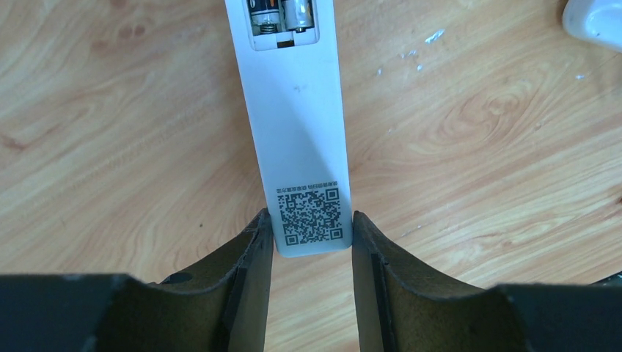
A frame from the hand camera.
- the surface at <416, 132> to the surface at <537, 40> straight line: 66 millimeters
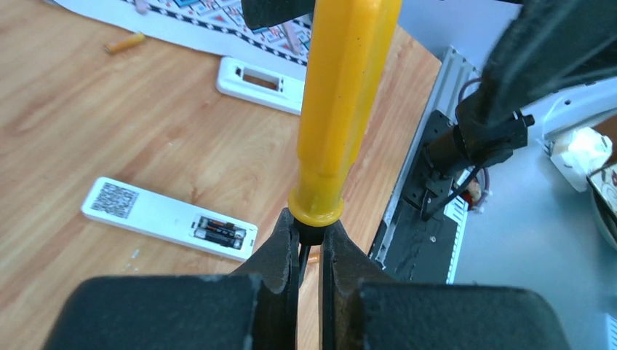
- the surface at <32, 284> to the surface at <596, 56> straight line: 353 millimeters
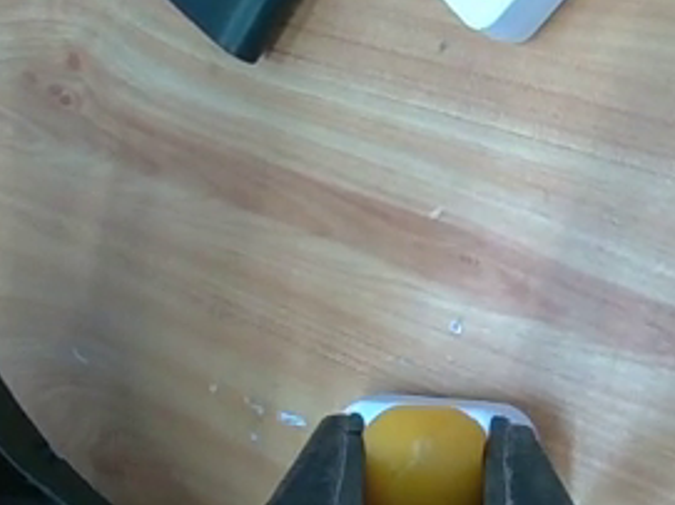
- the surface at <661, 68> to the surface at <442, 192> straight line: 57 millimeters
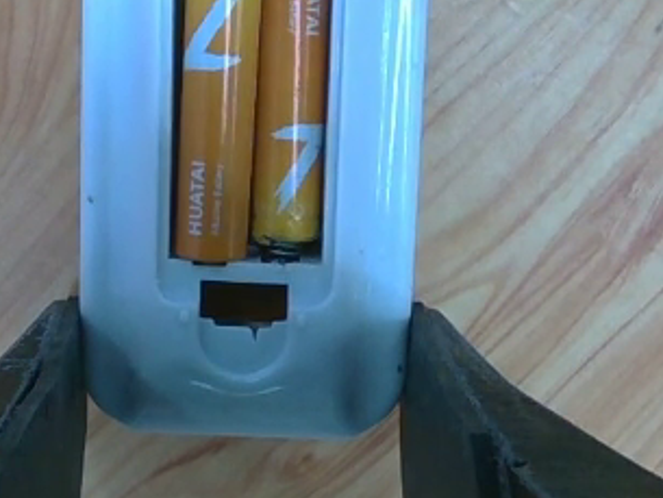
- the surface at <490, 442> to the surface at <372, 203> straight line: 46 millimeters
